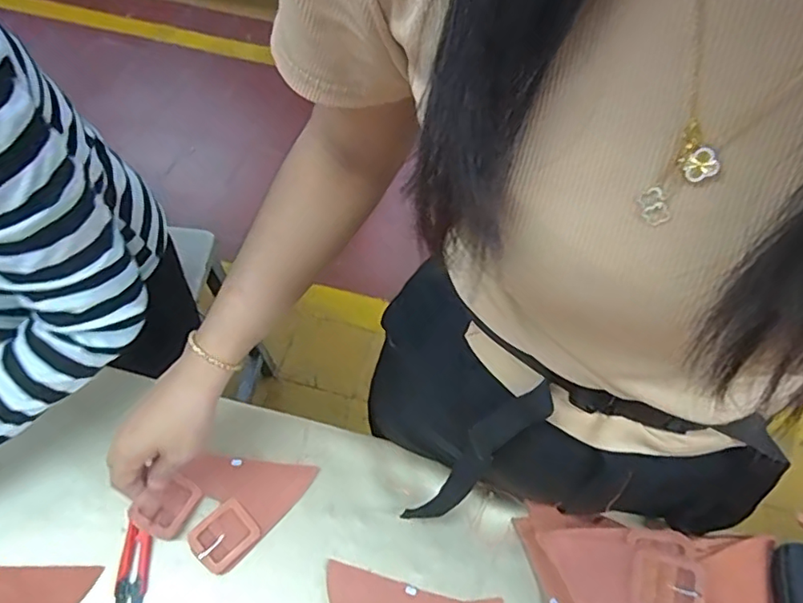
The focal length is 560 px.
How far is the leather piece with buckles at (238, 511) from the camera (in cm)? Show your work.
Endpoints: (312, 465), (209, 571)
Actual size ≈ 13.4 cm
Size in pixels = √((312 − 209)² + (571 − 465)²) = 148 px
Depth = focal length × actual size ÷ size in pixels = 560 × 13.4 ÷ 148 = 50.7 cm
